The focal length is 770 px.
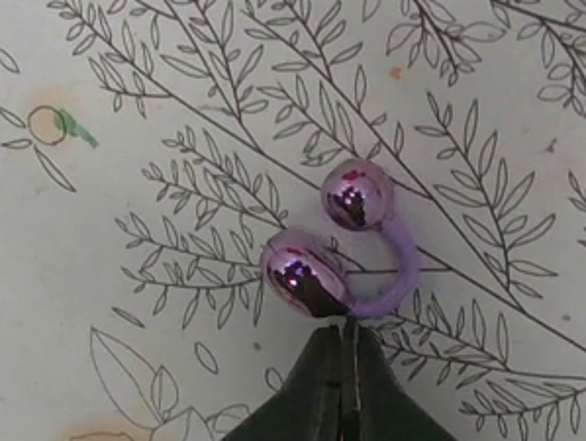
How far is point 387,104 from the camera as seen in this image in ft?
0.452

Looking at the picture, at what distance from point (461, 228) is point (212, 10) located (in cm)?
6.0

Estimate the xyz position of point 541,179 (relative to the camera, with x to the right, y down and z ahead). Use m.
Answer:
(0.044, -0.007, 0.133)

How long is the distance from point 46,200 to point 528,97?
0.326ft

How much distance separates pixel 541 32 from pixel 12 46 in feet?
0.333

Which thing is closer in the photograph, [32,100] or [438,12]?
[438,12]

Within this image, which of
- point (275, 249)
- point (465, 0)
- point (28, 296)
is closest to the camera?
point (465, 0)

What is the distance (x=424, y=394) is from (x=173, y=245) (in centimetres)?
5.9

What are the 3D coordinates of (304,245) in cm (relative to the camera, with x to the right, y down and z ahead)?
(0.2, 0.5, 14.7)

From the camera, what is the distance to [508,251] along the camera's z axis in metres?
0.138

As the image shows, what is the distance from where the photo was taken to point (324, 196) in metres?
0.144

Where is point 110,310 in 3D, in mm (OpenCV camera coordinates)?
(-39, 19, 167)

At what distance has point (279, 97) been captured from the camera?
0.471 ft

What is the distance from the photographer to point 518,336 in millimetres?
141

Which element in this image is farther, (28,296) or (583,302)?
(28,296)

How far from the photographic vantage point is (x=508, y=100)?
5.17 inches

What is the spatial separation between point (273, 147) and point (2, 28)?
0.196 feet

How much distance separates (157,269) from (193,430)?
0.037 metres

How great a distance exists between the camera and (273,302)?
0.507 feet

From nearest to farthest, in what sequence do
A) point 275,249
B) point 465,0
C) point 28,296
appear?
point 465,0 → point 275,249 → point 28,296

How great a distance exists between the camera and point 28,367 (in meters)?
0.178

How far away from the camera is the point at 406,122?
0.451ft

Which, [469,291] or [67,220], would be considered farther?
[67,220]
